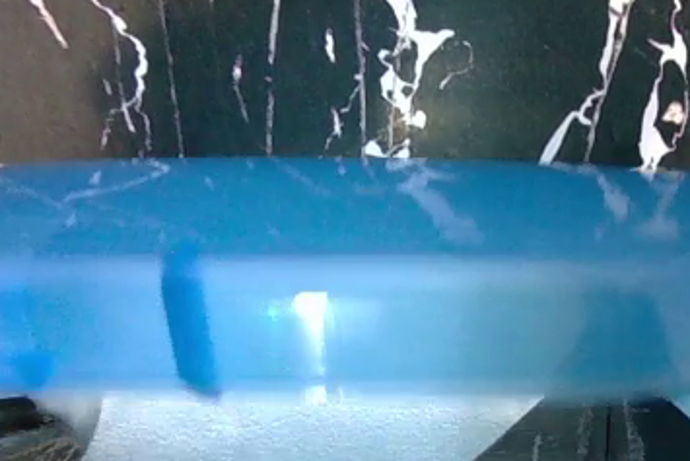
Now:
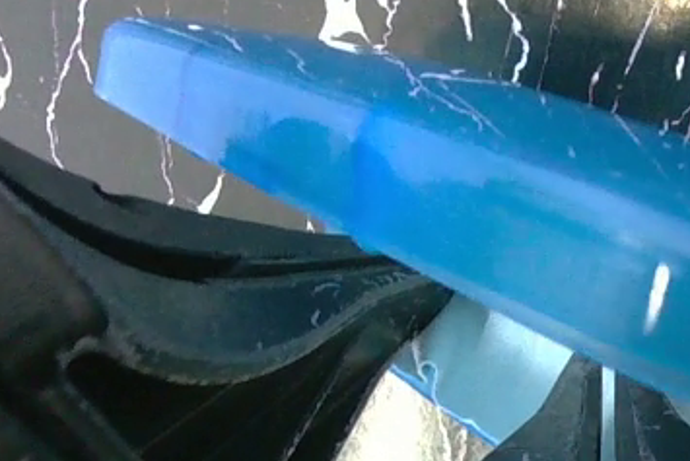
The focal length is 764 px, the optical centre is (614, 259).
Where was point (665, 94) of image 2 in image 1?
[323, 80]
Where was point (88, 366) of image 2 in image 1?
out of view
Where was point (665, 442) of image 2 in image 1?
on the gripper
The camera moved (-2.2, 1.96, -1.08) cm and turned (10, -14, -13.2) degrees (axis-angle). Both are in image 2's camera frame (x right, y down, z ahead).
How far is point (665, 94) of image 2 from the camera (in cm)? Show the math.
Match in image 1: (323, 80)
Lens distortion: small
With the camera's turn undone = (323, 80) rotated by (-10, 14, 13.2) degrees = (555, 186)
Shift in x = 555 - 665 = -110 px
Pixels from centre = 555 - 614 = -59 px
Depth = (focal length * move right - pixels from centre * move ahead) / shift = (764 * (-2.2) - (-59) * (-1.08)) / (-110) = (-1680.8 - 63.72) / (-110) = -1744.52 / (-110) = 15.9 cm
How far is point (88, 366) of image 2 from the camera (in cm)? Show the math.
Match in image 1: out of view, so can't triangulate
Depth: about 9.4 cm
